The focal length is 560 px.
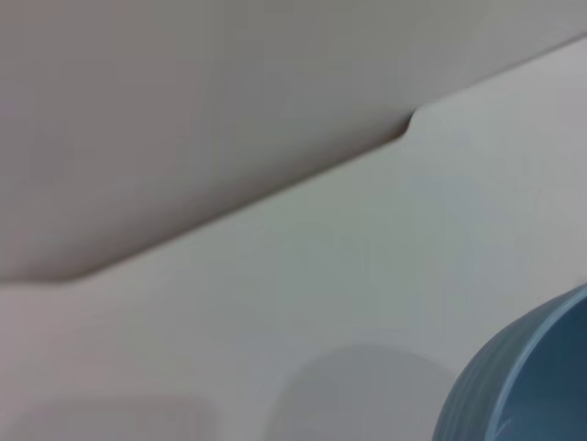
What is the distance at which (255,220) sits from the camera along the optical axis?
0.405 m

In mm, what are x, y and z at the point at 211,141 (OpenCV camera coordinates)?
(-50, -54, 371)

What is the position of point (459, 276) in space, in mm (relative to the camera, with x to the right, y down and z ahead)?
(122, 38, 399)

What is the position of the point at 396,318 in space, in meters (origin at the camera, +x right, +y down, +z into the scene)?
(0.071, 0.062, 0.366)

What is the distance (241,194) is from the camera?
440 mm

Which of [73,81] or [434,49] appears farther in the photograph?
[434,49]

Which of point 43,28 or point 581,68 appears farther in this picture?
point 581,68

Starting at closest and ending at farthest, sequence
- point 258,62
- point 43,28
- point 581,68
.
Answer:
point 43,28 → point 258,62 → point 581,68

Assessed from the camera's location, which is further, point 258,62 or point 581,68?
point 581,68

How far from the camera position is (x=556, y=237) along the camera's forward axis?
0.441m

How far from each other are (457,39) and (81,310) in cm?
35.7

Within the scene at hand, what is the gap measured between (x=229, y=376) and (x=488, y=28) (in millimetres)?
364

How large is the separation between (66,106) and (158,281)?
0.125 m

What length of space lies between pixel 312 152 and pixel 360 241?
94 millimetres

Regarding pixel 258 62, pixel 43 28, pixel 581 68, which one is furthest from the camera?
pixel 581 68

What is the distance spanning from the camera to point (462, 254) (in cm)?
41.3

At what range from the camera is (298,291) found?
14.50 inches

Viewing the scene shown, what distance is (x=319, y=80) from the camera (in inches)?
15.45

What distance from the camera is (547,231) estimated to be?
1.456ft

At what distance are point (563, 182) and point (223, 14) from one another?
1.118ft

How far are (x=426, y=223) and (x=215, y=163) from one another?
16.6cm

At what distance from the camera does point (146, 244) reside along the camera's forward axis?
408 mm

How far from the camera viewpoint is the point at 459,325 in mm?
371
